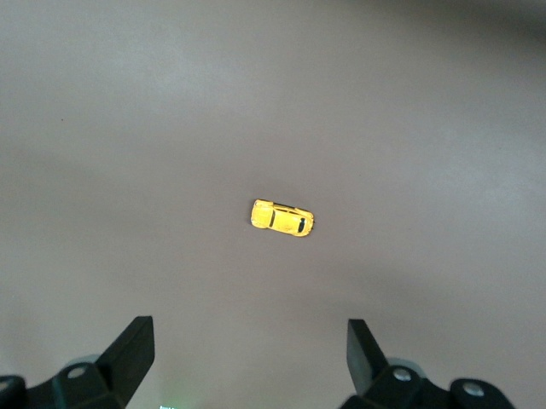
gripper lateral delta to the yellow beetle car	1.2 inches to the right
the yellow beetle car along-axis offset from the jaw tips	15.3 inches
